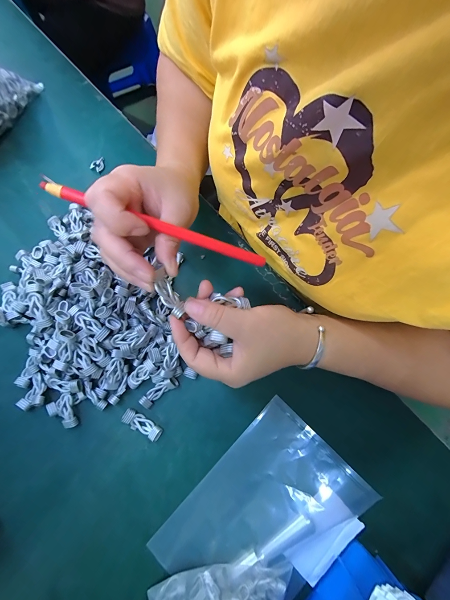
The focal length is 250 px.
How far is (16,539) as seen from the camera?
0.838 ft

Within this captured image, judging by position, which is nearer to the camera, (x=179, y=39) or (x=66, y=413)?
(x=179, y=39)

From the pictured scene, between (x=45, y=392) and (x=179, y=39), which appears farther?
(x=45, y=392)

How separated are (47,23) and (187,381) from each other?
95.7cm

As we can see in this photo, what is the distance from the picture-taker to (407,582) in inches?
9.55

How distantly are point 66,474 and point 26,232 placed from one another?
300 millimetres

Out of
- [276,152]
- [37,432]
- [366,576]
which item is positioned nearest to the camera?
[276,152]

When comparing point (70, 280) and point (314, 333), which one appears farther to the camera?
point (70, 280)

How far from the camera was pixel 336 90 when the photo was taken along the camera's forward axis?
5.22 inches

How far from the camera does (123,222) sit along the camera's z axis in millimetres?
170

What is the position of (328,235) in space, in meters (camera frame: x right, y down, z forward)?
(0.076, -0.047, 0.186)

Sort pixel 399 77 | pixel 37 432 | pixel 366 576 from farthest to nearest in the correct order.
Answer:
pixel 37 432 > pixel 366 576 > pixel 399 77

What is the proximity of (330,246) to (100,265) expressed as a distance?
0.848ft

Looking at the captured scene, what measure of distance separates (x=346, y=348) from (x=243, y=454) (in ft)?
0.546

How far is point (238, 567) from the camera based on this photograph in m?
0.238

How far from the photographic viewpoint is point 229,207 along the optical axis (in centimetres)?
26.2

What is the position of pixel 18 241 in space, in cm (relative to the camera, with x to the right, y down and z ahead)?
(-27.0, -7.7, 33.1)

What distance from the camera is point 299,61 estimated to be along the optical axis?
14.2 cm

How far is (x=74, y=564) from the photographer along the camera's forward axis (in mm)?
252

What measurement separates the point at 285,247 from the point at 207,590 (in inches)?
12.11

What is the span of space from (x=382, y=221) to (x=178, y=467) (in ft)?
0.966

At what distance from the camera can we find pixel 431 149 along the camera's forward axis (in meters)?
0.119

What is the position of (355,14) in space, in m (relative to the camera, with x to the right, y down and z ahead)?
(0.059, -0.130, 0.115)
